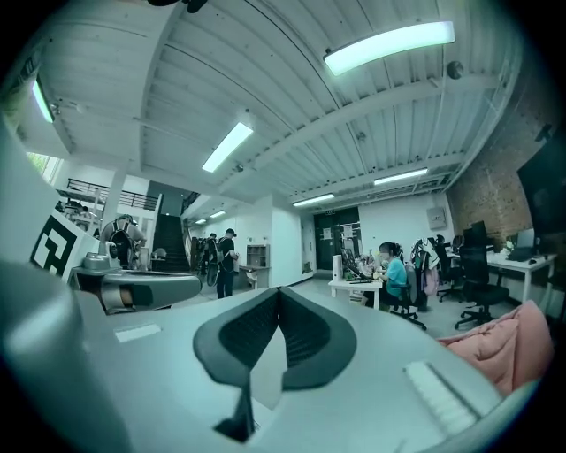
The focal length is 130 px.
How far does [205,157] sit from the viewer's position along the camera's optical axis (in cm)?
223.4

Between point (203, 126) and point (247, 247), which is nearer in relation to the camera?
point (203, 126)

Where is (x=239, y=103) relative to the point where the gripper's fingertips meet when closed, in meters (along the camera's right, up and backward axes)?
(-0.494, 1.487, -1.180)

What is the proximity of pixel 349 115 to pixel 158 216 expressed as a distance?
6656 mm

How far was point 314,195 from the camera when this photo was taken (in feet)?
12.121

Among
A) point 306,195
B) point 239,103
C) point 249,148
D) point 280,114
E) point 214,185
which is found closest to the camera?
point 239,103

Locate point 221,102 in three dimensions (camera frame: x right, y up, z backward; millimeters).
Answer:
(-711, 1443, -1222)

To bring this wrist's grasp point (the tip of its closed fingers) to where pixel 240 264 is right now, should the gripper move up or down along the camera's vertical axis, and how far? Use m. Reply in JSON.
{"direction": "down", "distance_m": 1.266}

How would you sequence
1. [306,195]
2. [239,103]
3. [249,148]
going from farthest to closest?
[306,195] → [249,148] → [239,103]

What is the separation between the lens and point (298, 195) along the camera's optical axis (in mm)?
4012

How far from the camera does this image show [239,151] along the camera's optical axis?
7.130 feet

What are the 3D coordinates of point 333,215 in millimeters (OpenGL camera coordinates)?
(1961, 218, -4707)

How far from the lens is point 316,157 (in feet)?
7.778

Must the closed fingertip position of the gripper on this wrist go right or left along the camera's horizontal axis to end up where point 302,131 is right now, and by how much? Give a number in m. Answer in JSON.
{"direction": "right", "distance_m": 0.315}

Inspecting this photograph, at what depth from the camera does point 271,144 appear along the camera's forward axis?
2038mm

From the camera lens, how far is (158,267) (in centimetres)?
338.9

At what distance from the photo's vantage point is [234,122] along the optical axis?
1.558 metres

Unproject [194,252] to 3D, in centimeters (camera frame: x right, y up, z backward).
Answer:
(-306.3, -111.2, -422.6)

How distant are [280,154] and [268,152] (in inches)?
10.75

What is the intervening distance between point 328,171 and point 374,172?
112.4 centimetres

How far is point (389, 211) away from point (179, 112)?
5.329 metres

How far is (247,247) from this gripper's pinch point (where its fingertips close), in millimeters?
3977

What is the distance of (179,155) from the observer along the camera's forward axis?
79.73 inches

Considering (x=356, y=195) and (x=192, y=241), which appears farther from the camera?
(x=192, y=241)

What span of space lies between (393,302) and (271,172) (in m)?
3.106

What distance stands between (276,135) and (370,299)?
2.764 m

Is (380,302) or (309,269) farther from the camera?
(309,269)
